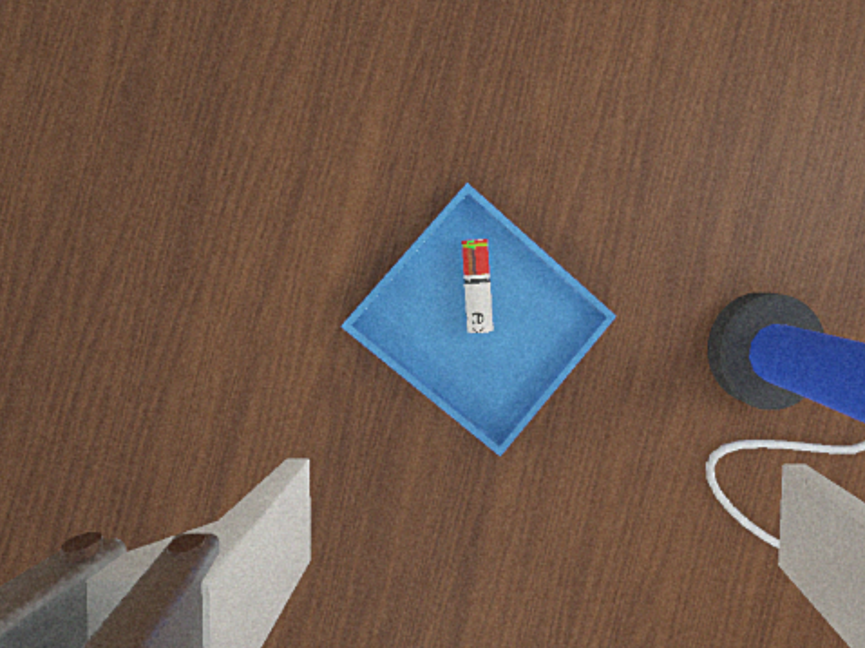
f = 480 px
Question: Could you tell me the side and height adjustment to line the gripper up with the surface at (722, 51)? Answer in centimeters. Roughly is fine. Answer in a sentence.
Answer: Jog 17 cm right and 20 cm up.

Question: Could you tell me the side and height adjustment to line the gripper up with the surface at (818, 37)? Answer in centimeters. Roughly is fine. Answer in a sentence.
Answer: Jog 25 cm right and 22 cm up.

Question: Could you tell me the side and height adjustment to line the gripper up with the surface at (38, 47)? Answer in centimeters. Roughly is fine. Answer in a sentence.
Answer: Jog 31 cm left and 18 cm up.

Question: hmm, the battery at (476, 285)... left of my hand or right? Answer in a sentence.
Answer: It's left for the battery at (476, 285).

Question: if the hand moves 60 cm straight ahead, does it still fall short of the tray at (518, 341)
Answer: no

